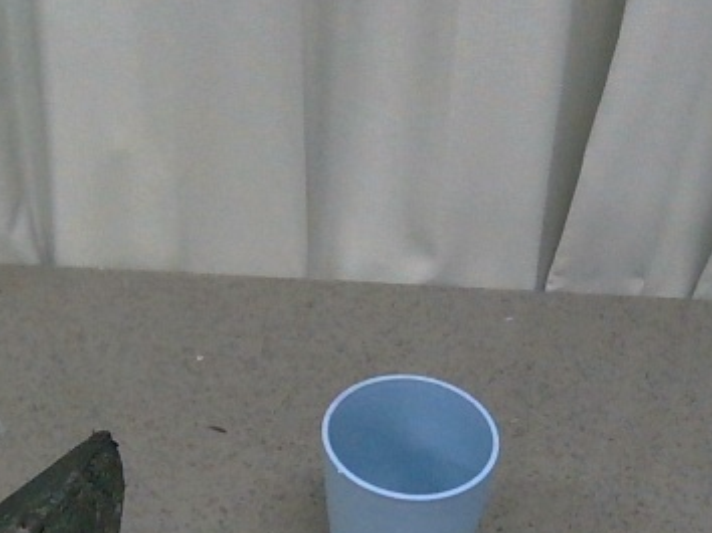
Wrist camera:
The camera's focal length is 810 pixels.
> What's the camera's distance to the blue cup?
about 41.0 centimetres
